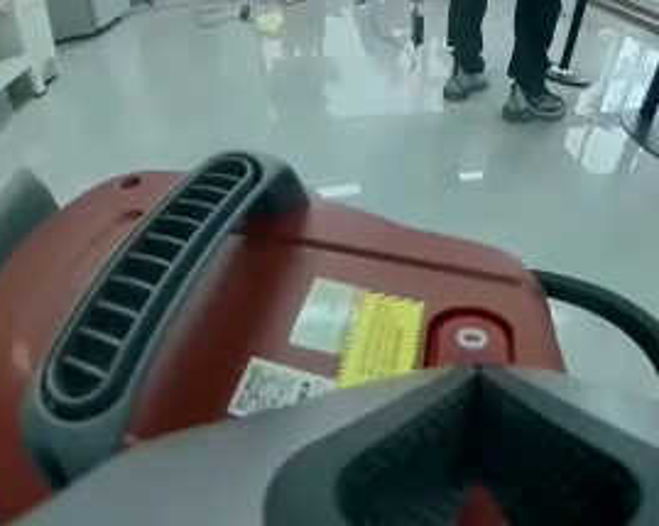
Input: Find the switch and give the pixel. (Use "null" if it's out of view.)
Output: (469, 341)
